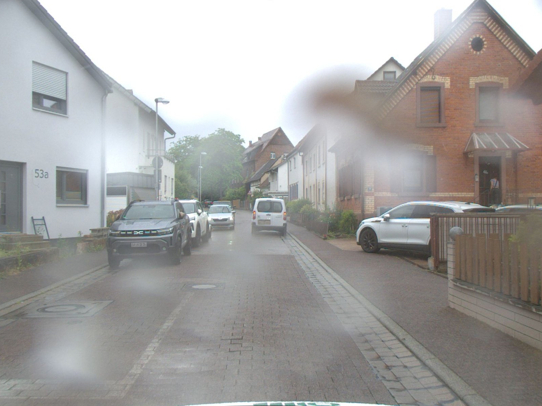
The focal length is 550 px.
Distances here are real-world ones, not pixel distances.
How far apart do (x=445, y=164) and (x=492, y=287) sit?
18.3m

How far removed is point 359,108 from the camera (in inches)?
1014

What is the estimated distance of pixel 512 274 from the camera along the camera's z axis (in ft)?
20.0

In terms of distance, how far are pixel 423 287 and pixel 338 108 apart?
2750 centimetres

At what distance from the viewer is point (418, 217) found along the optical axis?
51.5 feet

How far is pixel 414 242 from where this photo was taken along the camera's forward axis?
51.1 feet

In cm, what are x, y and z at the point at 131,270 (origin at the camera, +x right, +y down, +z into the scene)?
(-343, 159, 1348)

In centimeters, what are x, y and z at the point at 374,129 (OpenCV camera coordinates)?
(452, -306, 2389)

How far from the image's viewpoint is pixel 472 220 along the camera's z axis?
1310 centimetres

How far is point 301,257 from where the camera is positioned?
16758 millimetres

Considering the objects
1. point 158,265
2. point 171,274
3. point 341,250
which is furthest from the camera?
point 341,250

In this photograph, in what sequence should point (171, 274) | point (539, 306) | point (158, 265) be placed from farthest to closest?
1. point (158, 265)
2. point (171, 274)
3. point (539, 306)

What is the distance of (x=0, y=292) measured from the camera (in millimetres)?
9893

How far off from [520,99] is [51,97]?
14470 mm

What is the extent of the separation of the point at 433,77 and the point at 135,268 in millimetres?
16161

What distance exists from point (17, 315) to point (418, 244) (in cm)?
1083

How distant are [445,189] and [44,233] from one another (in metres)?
16.4

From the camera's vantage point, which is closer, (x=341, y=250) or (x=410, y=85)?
(x=341, y=250)

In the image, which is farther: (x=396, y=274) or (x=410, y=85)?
(x=410, y=85)

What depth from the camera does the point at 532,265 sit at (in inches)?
224

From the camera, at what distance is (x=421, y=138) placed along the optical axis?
24.0m

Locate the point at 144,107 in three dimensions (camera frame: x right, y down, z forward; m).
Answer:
(-8.33, -6.01, 36.00)
